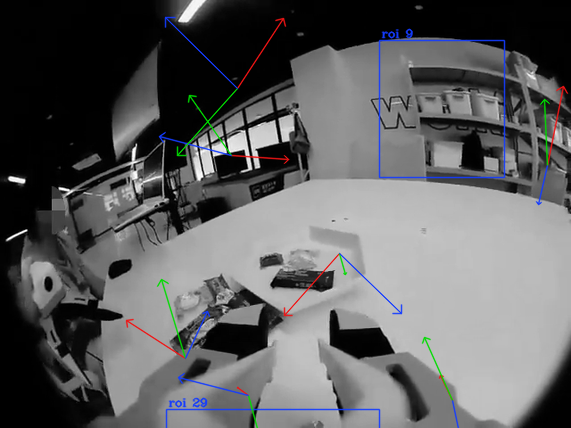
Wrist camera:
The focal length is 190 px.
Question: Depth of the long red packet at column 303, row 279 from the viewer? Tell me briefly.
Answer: 0.25 m, roughly.

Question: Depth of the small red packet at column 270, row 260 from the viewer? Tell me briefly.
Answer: Around 0.32 m.

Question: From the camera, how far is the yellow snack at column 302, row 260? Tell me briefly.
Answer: That's 0.29 m.

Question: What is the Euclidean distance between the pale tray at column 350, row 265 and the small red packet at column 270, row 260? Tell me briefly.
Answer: ~0.14 m

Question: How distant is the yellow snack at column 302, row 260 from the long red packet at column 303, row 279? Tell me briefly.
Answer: Somewhere around 0.04 m.

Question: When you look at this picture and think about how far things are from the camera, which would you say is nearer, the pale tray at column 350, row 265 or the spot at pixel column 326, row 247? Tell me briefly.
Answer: The pale tray at column 350, row 265 is closest.

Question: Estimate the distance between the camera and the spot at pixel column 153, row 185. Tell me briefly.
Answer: 0.64 m or so.

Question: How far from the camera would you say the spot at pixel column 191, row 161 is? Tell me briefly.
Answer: Around 4.67 m.

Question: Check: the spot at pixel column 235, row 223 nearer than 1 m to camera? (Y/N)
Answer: Y

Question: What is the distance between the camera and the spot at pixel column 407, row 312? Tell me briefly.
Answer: About 0.18 m.

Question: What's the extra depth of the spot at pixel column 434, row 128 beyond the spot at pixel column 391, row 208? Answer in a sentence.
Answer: The spot at pixel column 434, row 128 is 1.13 m farther back.

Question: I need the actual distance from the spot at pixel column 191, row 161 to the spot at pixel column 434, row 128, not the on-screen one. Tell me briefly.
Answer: It comes to 5.69 m.

